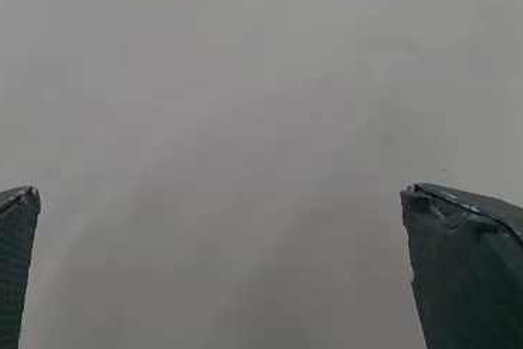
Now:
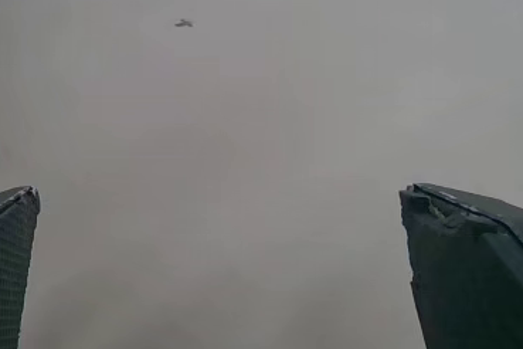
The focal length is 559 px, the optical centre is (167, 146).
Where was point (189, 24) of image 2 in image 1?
out of view
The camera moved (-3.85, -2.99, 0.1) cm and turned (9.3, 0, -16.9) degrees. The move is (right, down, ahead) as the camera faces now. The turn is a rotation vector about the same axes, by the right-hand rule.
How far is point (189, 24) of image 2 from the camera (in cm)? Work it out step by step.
In image 1: out of view, so can't triangulate
Depth ≈ 26.0 cm
